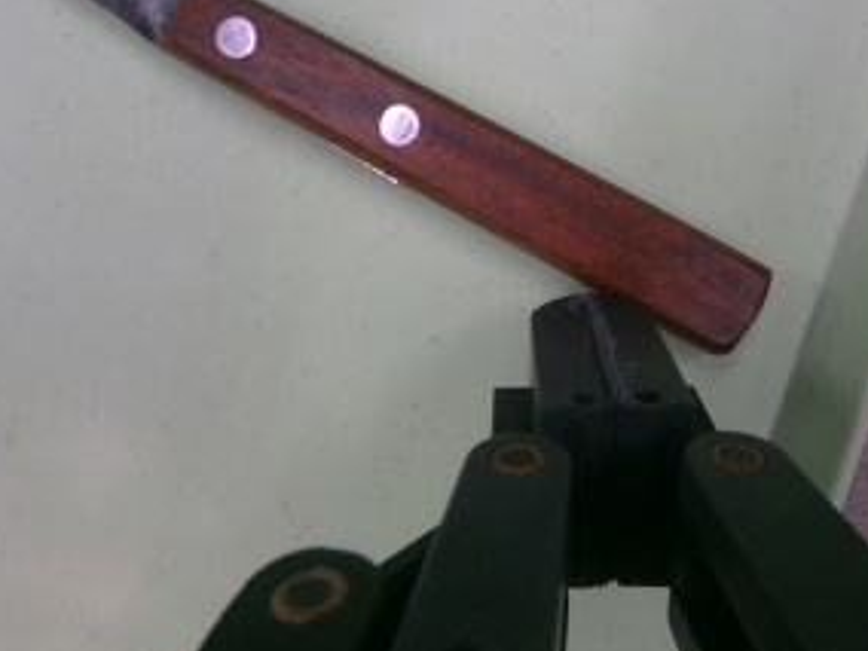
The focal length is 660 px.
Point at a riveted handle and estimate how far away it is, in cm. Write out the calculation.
Pixel: (542, 203)
Endpoints: (179, 7), (752, 316)
Span in the image = √((752 − 179)² + (316 − 7)²) = 651 px
Real span ≈ 10.3 cm
Distance from the camera = focal length × real span / span in the image = 660 × 10.3 / 651 = 10.4 cm
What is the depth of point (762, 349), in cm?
11.4
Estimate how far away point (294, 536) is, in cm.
11.4
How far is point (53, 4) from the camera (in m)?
0.110
